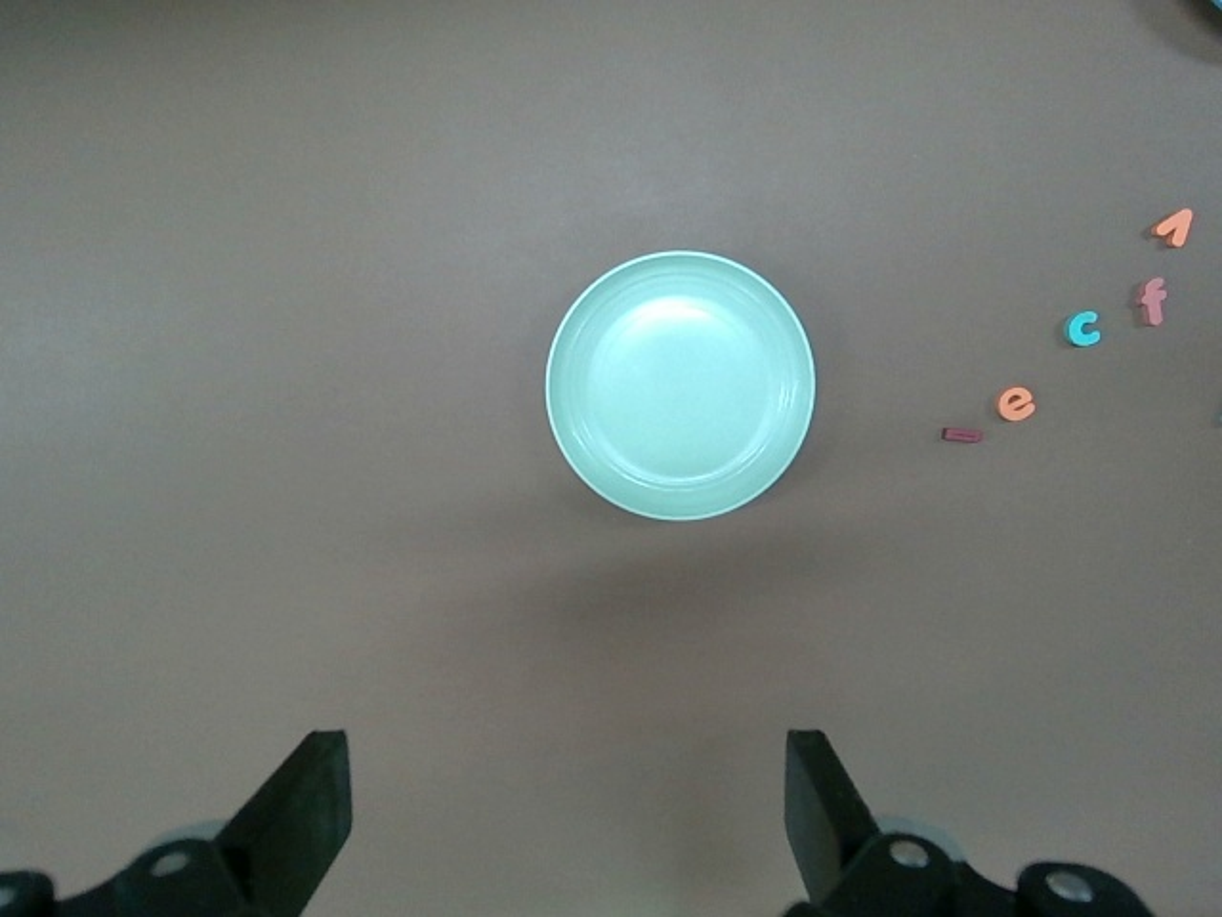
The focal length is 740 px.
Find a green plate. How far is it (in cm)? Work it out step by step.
Location: (680, 363)
Edge pixels: (547, 385), (814, 385)
Size in pixels = 814 - 547 = 267 px
Real size: about 19.6 cm
Distance = focal length * real size / size in pixels = 740 * 19.6 / 267 = 54.3 cm
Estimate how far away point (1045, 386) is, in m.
0.553
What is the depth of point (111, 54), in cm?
53.8
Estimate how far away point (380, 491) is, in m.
0.592
